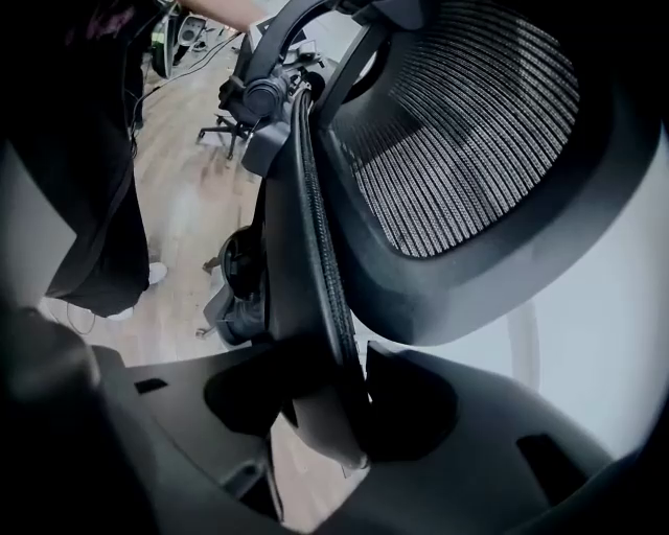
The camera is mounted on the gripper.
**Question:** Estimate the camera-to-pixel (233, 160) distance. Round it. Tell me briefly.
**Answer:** 117 cm, roughly.

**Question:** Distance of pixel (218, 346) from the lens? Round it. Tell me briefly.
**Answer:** It's 73 cm away.

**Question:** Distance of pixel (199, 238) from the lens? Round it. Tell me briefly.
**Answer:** Roughly 82 cm.

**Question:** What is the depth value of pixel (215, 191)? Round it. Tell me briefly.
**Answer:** 98 cm.

